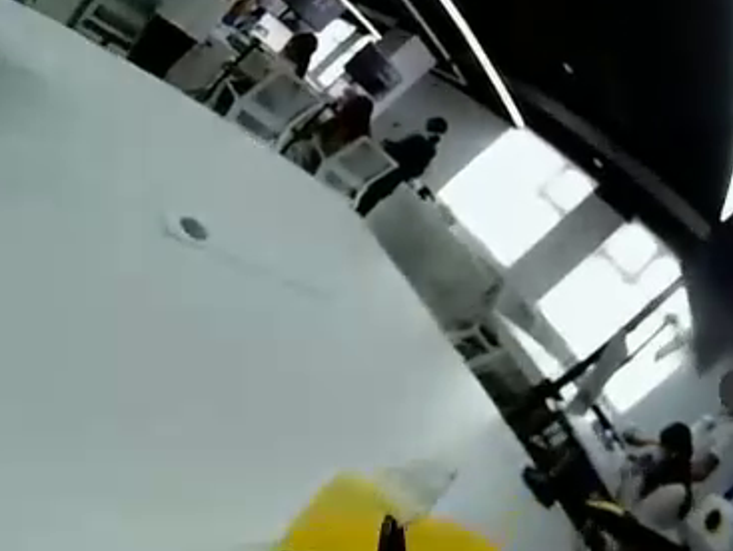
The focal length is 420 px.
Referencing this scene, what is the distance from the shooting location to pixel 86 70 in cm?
52.9

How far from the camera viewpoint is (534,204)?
4964 mm

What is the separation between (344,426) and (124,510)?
26.0 centimetres

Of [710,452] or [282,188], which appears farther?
[710,452]

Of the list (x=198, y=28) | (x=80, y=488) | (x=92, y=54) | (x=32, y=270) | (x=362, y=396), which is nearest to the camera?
(x=80, y=488)

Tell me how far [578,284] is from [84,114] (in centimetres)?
483.3

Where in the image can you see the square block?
[420, 488]

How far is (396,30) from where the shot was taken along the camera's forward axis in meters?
5.79

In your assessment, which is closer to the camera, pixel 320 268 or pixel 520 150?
pixel 320 268

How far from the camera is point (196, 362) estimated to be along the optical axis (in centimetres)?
32.4

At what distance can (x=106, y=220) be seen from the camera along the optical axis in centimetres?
35.4

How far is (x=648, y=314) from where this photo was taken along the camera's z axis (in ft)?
3.04

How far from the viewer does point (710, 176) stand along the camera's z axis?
8.641ft

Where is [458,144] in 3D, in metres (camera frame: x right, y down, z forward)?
(1.275, -1.874, 5.719)

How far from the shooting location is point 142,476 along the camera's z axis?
0.686 ft

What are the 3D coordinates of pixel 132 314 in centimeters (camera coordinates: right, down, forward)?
(-18.9, 2.7, 30.4)

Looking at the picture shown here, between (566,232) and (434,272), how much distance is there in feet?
13.42

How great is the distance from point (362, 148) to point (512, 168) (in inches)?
122.42
